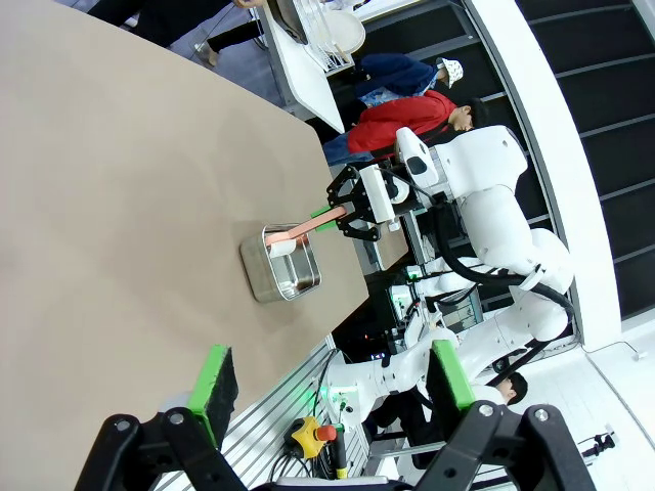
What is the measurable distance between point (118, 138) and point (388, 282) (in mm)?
1831

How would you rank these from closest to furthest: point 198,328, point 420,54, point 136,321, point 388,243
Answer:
point 136,321 < point 198,328 < point 388,243 < point 420,54

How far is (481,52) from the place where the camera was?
3.803m

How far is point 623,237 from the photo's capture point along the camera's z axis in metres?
3.410

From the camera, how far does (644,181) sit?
3.206m

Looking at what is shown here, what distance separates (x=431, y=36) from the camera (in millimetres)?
3971

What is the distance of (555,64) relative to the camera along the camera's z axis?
11.215 feet

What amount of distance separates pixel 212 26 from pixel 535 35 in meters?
3.653

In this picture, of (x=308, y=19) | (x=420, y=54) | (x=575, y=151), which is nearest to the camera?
(x=308, y=19)

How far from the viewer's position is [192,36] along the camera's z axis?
7.092ft

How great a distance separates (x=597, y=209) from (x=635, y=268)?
931 millimetres

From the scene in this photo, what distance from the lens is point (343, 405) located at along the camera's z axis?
0.987 m

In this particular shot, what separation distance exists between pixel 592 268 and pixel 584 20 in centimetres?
310.5

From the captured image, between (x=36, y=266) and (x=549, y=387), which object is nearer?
(x=36, y=266)

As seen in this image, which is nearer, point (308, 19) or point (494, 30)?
point (308, 19)

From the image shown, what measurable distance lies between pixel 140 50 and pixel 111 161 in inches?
8.87

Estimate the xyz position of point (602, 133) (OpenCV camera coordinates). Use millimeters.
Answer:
(3231, -1381, 3346)

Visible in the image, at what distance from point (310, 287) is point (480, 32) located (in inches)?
178.17

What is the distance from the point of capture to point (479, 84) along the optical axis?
3.889 metres

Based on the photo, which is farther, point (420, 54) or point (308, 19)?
point (420, 54)

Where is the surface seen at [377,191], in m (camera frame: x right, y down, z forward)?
(0.066, -0.078, 0.477)

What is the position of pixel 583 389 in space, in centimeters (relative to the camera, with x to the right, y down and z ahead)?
(285.7, 152.9, 322.5)

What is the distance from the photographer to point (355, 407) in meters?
1.017
